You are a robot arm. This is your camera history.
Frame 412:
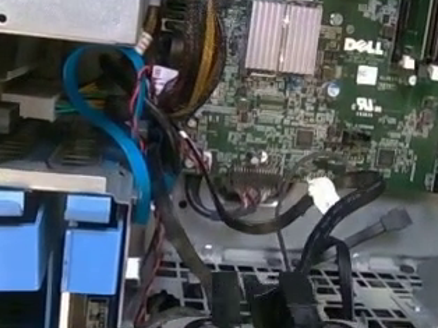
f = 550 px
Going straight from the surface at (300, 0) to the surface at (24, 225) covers 21.2 cm.
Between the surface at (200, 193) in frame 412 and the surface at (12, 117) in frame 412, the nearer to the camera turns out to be the surface at (12, 117) in frame 412.
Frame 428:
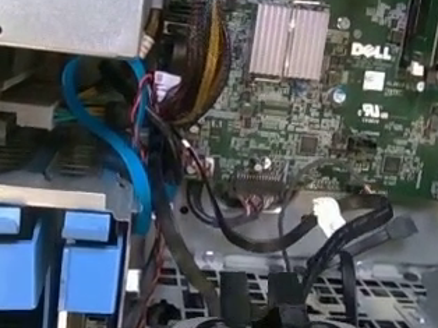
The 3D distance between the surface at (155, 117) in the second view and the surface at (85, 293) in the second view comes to 8.4 cm.
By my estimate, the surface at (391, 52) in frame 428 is 33.8 cm from the camera.
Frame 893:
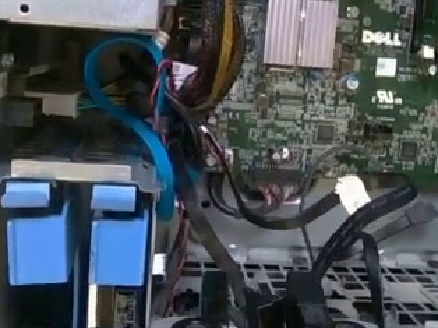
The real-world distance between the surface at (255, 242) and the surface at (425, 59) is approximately 16.2 cm.
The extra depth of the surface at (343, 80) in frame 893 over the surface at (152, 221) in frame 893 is 12.2 cm.
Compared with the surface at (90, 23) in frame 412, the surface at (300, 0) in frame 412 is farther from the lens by 14.7 cm.
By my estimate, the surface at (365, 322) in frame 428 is 32.7 cm from the camera.
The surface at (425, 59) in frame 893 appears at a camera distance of 34.6 cm.
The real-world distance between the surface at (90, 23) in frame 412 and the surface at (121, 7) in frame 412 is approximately 1.2 cm.
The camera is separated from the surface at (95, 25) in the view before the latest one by 17.5 cm.
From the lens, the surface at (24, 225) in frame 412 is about 20.8 cm away.
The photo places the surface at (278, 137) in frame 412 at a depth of 35.3 cm.
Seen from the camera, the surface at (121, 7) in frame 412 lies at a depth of 18.3 cm.
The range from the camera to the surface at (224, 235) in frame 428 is 35.8 cm.
